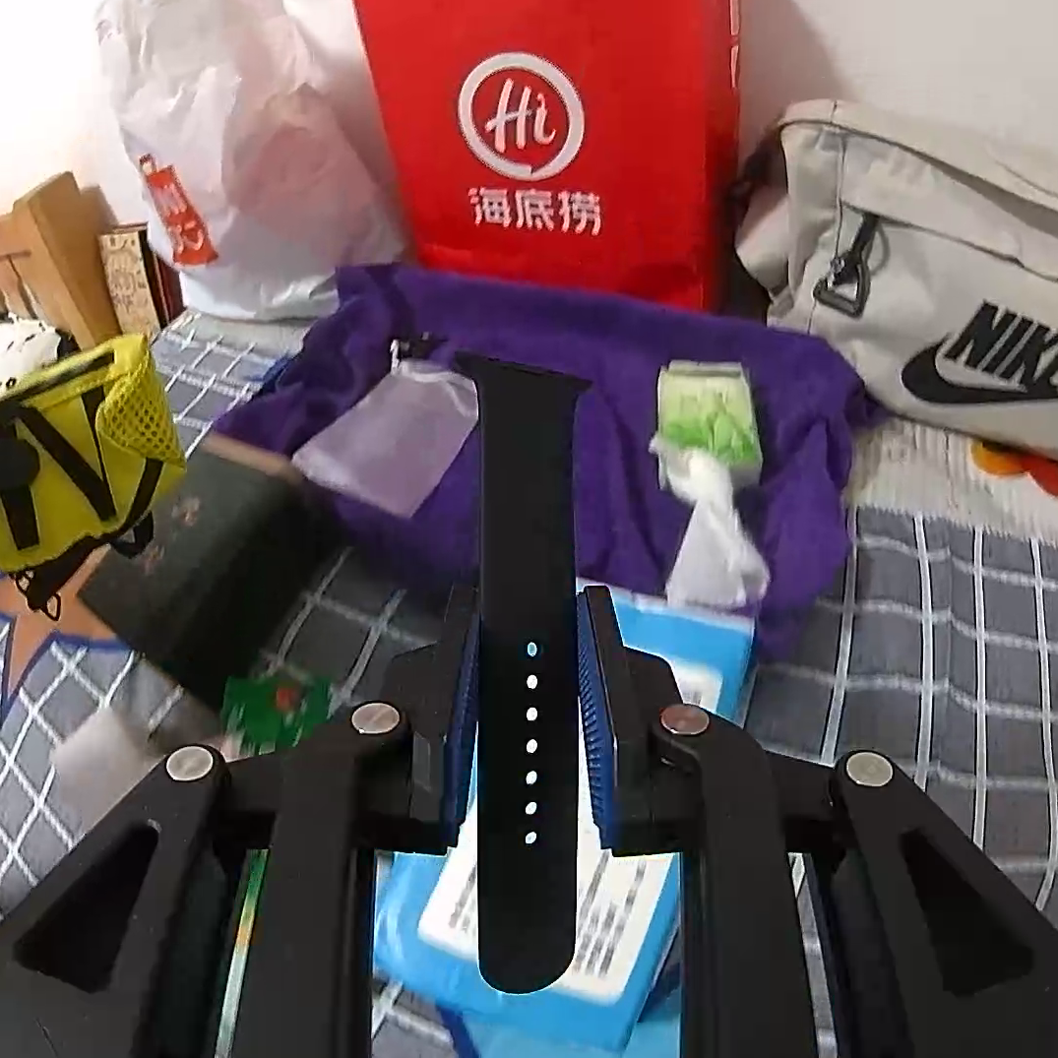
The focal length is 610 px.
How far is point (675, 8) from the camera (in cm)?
25.0
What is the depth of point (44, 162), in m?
0.736
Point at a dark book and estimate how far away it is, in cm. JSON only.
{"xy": [214, 557], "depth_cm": 24.1}
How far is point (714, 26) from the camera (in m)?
0.269
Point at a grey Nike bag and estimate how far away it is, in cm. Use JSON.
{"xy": [991, 291], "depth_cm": 25.5}
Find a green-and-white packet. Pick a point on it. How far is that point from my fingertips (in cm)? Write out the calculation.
Where the fingertips would meet: pixel (535, 614), depth ~ 12.9 cm
Green-and-white packet: pixel (706, 419), depth ~ 30.6 cm
Forward = object depth - fingertip depth = 30.6 - 12.9 = 17.7 cm
Right of the fingertips ~ 9.0 cm
Down from the fingertips ~ -5.1 cm
Straight-line distance = sqrt(forward**2 + right**2 + down**2) = sqrt(17.7**2 + 9.0**2 + (-5.1)**2) = 20.5 cm
